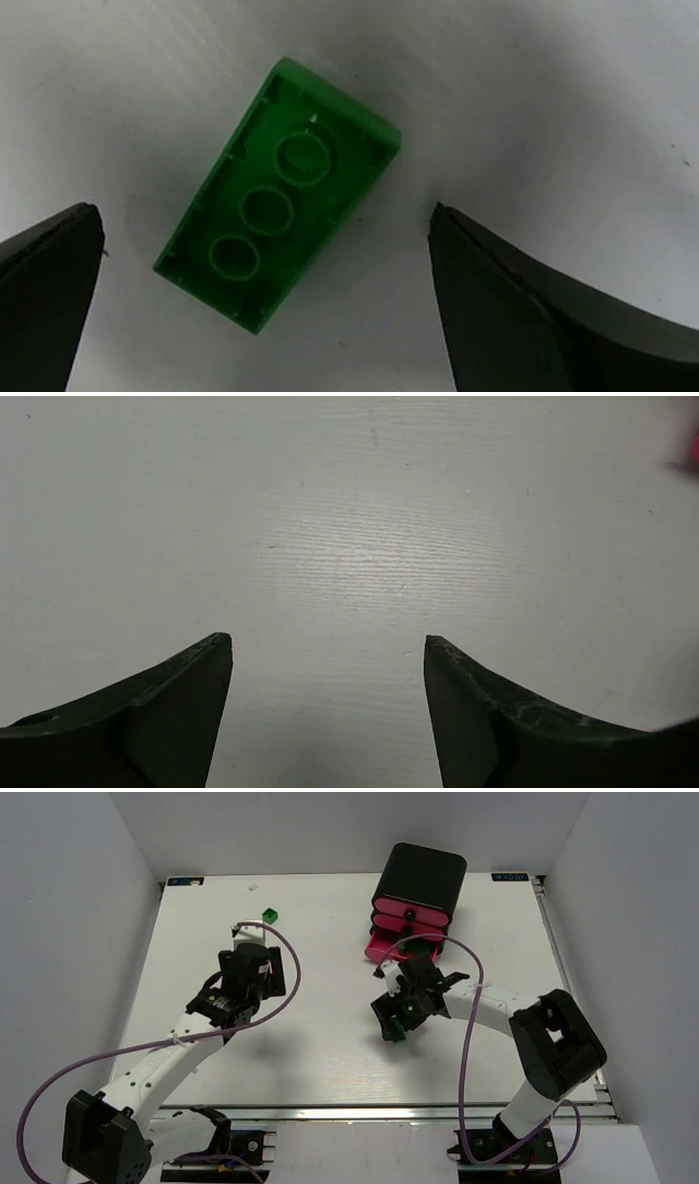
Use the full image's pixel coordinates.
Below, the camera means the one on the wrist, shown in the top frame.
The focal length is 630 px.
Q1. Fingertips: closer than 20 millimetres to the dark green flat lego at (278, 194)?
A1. yes

